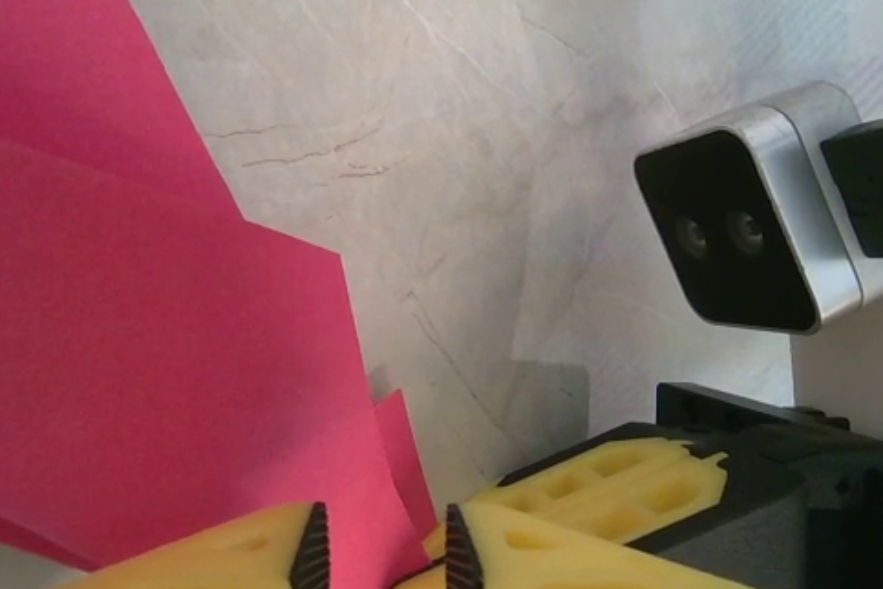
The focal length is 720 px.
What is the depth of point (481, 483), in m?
0.153
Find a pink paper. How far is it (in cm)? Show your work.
Location: (117, 366)
Edges: (35, 532), (171, 198)
Size in the image = √((171 − 35)² + (532 − 198)²) = 361 px
True size ≈ 4.6 cm
Depth = focal length × true size ÷ size in the image = 720 × 4.6 ÷ 361 = 9.2 cm
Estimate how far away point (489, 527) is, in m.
0.080
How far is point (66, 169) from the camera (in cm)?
9.0
